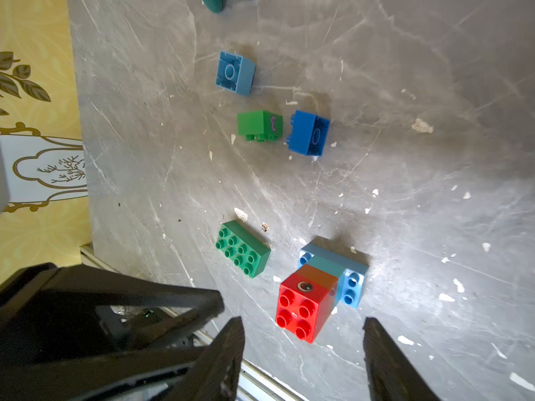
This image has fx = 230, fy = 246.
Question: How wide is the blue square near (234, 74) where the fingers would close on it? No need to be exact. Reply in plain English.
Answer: I'd say 0.04 m.

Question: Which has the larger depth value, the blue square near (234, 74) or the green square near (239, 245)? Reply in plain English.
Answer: That would be the green square.

